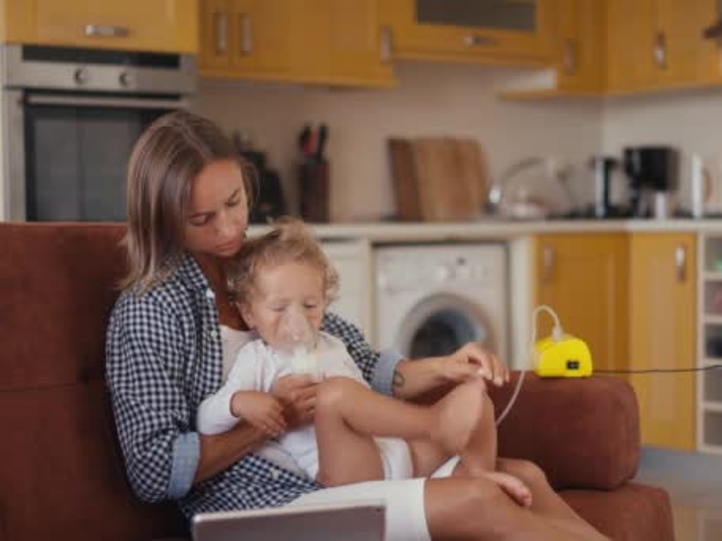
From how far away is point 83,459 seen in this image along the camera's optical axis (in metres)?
1.88

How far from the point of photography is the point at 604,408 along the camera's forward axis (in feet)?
6.72

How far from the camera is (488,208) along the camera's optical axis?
5172 millimetres

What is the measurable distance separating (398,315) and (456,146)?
1033mm

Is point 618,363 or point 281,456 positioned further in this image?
point 618,363

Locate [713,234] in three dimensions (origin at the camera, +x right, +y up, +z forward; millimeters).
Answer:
(1250, 126, 4388)

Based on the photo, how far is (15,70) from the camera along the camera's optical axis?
3.56 m

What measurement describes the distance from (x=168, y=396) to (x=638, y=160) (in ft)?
12.0

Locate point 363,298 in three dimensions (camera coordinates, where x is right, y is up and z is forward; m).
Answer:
(0.01, -0.09, 4.21)

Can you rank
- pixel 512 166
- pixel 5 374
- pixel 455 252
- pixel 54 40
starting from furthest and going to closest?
pixel 512 166 → pixel 455 252 → pixel 54 40 → pixel 5 374

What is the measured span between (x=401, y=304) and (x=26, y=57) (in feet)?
5.04

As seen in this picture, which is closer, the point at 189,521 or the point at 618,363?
the point at 189,521

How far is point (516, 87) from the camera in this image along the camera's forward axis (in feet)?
17.3

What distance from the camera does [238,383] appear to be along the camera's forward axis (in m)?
1.91

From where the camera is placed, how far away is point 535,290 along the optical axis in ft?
15.2

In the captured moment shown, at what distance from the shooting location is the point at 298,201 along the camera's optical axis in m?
4.66

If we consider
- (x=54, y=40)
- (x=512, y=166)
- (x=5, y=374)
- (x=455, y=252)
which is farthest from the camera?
(x=512, y=166)

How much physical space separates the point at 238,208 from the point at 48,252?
300 millimetres

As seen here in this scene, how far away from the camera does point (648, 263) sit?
465cm

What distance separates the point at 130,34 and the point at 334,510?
2.55m

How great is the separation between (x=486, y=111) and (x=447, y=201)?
1.80 feet

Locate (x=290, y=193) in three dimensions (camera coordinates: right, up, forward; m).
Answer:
(-0.26, 0.29, 4.67)

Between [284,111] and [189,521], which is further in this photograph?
[284,111]
